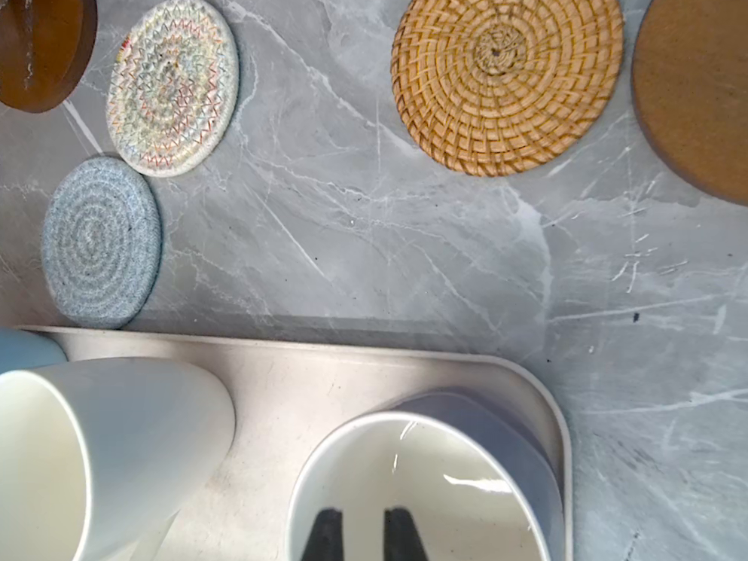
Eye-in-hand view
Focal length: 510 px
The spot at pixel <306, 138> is 0 millimeters above the countertop.
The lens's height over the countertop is 242 millimeters.
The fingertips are 152 millimeters off the countertop.
